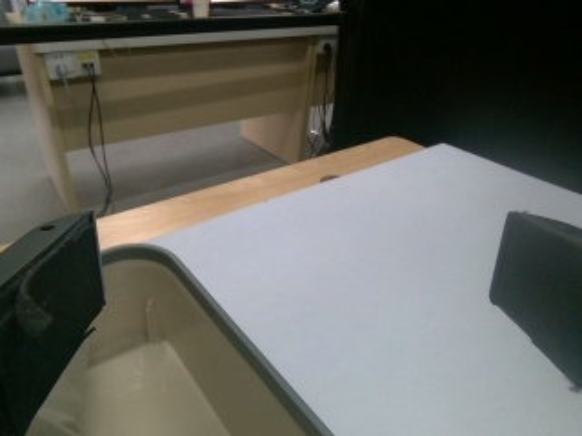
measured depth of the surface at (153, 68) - 5 feet
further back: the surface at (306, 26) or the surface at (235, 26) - The surface at (306, 26)
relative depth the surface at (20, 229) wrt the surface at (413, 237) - 3 feet
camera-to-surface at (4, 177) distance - 6 feet
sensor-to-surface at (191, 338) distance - 1 foot
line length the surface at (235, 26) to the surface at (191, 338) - 4 feet
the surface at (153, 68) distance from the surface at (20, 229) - 3 feet
